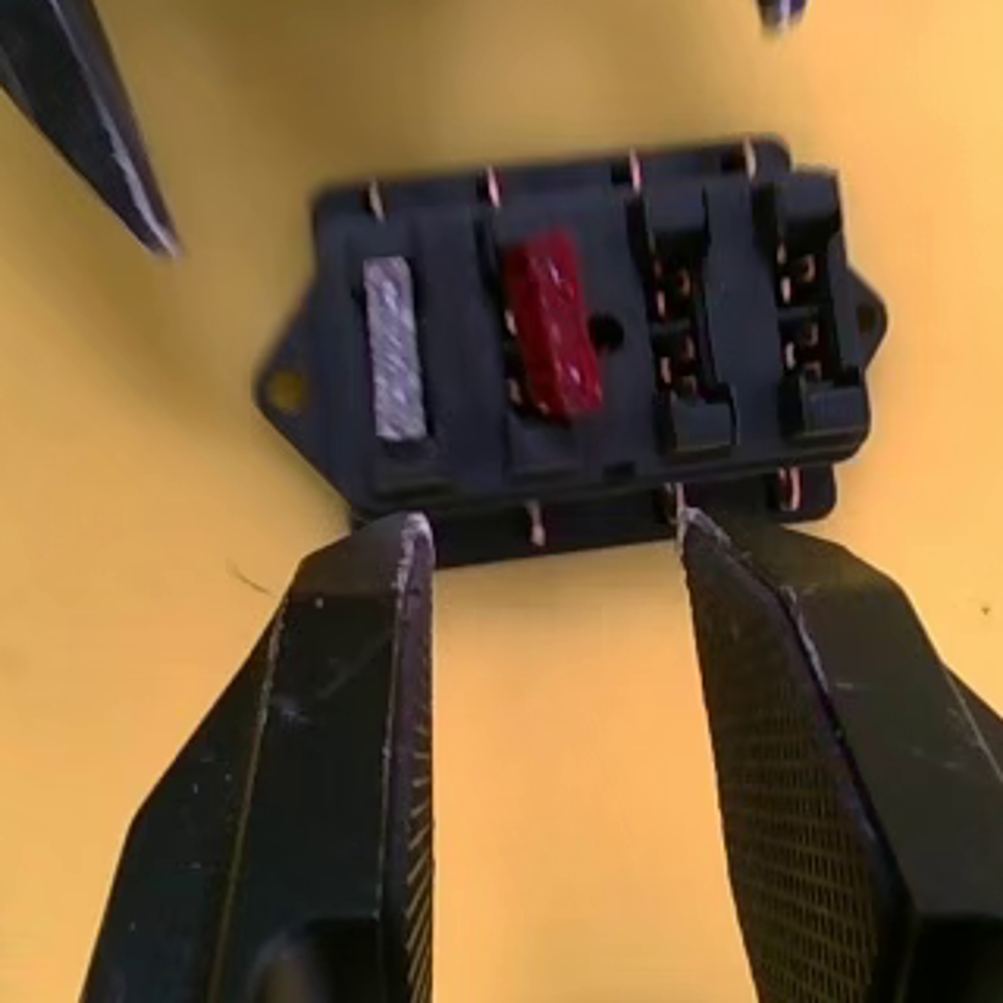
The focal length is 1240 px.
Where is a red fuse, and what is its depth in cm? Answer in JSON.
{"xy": [546, 277], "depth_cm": 15.0}
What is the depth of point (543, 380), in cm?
15.1
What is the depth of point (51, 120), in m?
0.128
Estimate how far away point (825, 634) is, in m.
0.073
